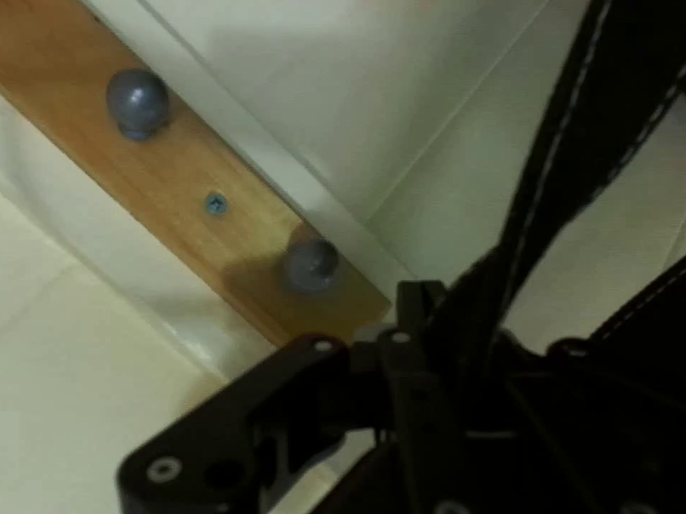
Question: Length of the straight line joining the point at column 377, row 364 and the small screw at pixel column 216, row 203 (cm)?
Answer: about 10.2 centimeters

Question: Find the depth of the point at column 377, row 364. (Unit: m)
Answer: about 0.120 meters

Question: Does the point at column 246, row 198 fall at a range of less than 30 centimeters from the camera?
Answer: yes

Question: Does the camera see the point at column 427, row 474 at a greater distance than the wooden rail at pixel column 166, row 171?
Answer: no

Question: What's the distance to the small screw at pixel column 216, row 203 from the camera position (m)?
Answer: about 0.193 meters

